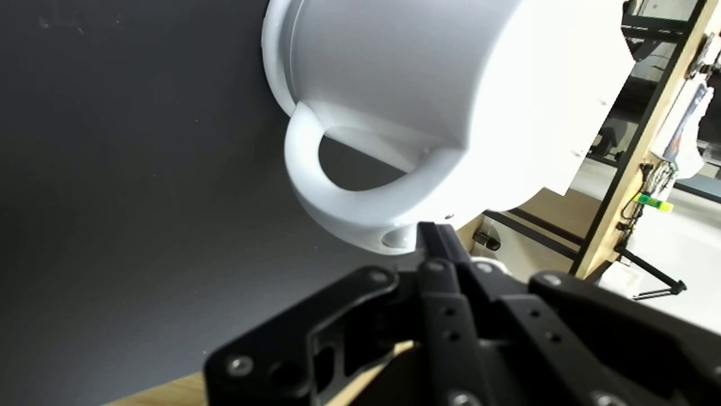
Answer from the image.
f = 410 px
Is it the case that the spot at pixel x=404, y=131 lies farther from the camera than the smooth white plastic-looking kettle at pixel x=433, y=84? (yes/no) yes
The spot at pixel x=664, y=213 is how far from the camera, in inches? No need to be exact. 78 in
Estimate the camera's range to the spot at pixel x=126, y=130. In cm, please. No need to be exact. 25 cm
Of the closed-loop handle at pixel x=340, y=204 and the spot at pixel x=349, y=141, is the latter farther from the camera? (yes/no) yes
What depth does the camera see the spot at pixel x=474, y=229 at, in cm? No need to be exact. 244 cm
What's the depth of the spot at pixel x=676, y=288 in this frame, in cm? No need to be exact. 155 cm
